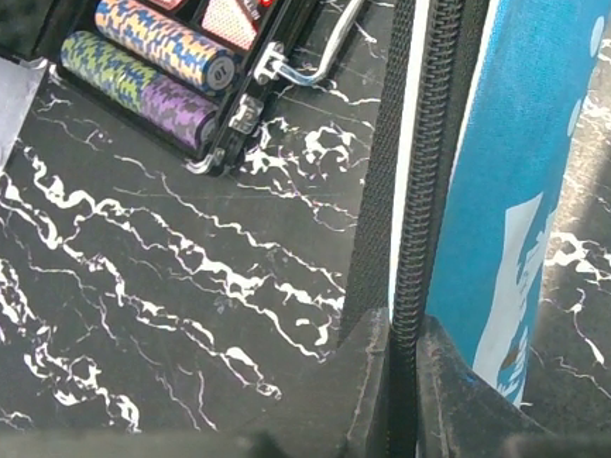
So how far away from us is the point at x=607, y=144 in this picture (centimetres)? about 38.1 cm
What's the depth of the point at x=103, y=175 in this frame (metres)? about 0.603 m
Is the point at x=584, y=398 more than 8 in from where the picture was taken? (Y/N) Y
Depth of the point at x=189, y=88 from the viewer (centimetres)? about 52.8 cm
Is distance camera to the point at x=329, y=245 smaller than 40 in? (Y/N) Y
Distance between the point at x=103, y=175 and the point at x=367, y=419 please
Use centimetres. about 55.7 cm
